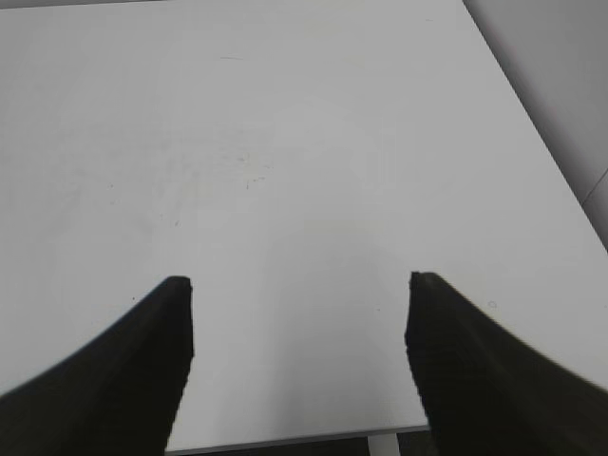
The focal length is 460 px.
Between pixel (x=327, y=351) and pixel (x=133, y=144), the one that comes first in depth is pixel (x=327, y=351).
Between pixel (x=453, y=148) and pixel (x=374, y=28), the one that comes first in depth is pixel (x=453, y=148).
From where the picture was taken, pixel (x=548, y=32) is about 546mm away.
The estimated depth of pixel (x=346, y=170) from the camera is 475mm.
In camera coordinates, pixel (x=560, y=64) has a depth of 530mm.
